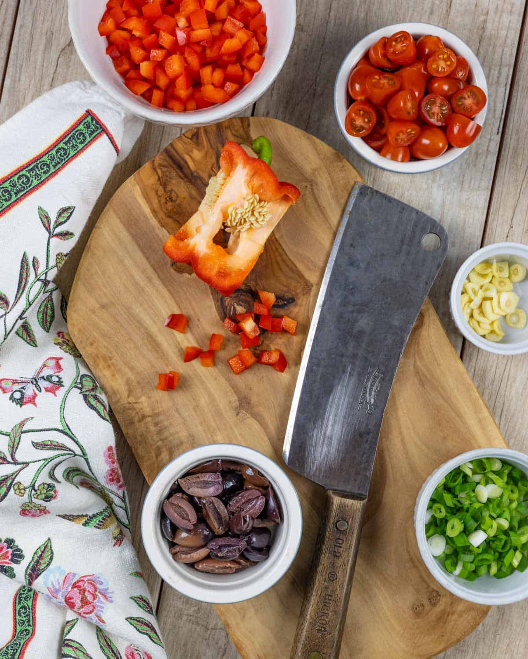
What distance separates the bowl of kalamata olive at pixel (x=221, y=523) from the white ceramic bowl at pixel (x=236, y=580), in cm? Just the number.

3.4

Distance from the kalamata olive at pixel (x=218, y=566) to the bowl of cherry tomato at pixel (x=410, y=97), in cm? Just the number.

30.0

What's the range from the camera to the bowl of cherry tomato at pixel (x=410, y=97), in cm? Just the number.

54.1

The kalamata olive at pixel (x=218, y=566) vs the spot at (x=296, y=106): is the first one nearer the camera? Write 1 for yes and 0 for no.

1

